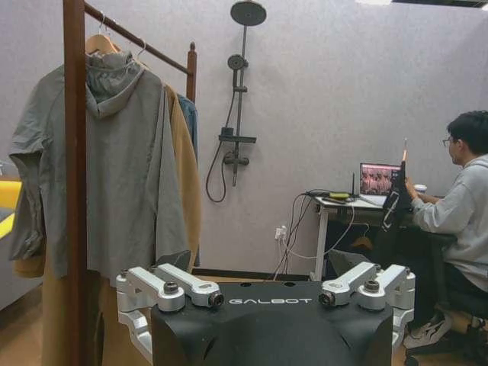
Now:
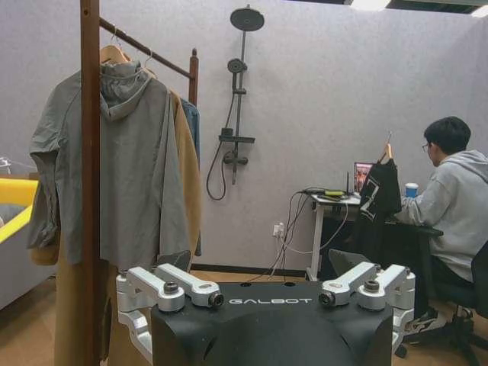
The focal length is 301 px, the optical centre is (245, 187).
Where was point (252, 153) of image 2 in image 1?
[253, 153]
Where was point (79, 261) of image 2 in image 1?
[66, 272]
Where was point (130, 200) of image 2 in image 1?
[121, 205]
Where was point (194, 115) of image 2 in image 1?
[191, 111]
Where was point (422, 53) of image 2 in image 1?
[431, 49]
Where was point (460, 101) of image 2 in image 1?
[470, 99]
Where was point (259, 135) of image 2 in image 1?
[261, 134]
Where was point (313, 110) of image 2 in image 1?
[316, 109]
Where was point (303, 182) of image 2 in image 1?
[307, 184]
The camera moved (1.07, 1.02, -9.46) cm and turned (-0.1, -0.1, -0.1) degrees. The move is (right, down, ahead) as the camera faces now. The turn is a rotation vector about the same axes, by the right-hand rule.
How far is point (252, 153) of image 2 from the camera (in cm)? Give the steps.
In image 1: (253, 153)
Lens distortion: small
Corrected for the turn = (253, 153) rotated by (0.1, 0.1, 0.1) degrees = (254, 152)
Disparity in x = 254 - 252 = 2 px, too small to triangulate
Estimated depth ≈ 241.5 cm
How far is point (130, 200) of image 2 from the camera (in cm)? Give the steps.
In image 1: (121, 205)
Lens distortion: small
Corrected for the turn = (121, 205) rotated by (0.1, 0.1, 0.1) degrees = (122, 204)
Disparity in x = 122 - 130 = -8 px, too small to triangulate
Estimated depth ≈ 97.5 cm
